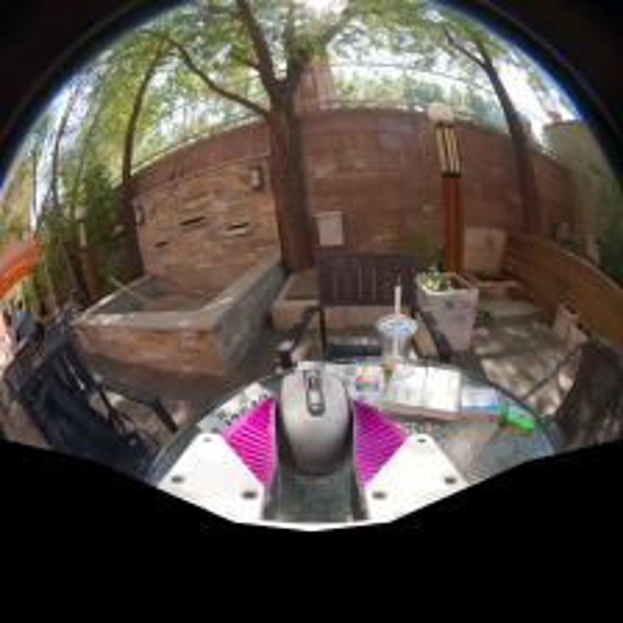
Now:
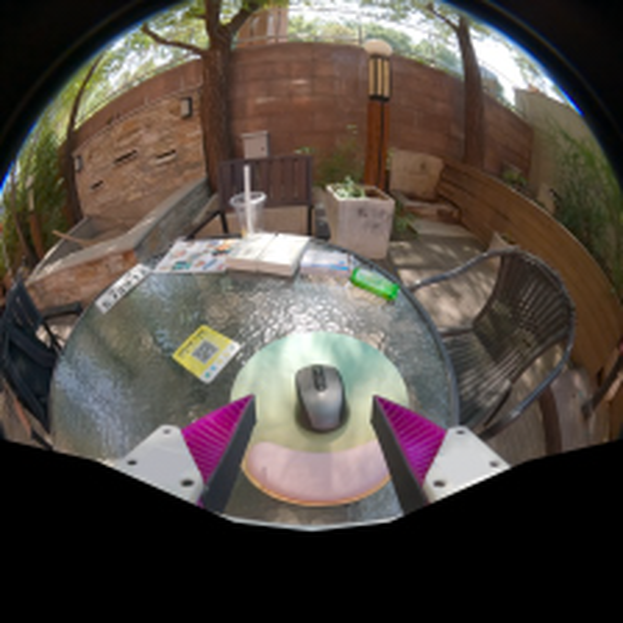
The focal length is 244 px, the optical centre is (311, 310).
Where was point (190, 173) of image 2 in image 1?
[264, 250]
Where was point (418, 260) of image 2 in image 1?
[497, 347]
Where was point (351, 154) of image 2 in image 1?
[423, 235]
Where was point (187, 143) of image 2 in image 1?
[260, 217]
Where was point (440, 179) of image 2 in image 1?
[505, 253]
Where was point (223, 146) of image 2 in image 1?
[298, 225]
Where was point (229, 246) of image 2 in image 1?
[372, 376]
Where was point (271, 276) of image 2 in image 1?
[432, 420]
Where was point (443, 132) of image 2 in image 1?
[502, 200]
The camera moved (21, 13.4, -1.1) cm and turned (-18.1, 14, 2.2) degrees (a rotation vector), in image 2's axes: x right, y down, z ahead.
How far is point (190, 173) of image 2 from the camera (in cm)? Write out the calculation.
In image 1: (264, 250)
Lens distortion: too large to triangulate
Estimated depth ≈ 253.4 cm
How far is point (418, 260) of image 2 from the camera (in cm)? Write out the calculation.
In image 1: (497, 347)
Lens distortion: too large to triangulate
Estimated depth ≈ 195.7 cm
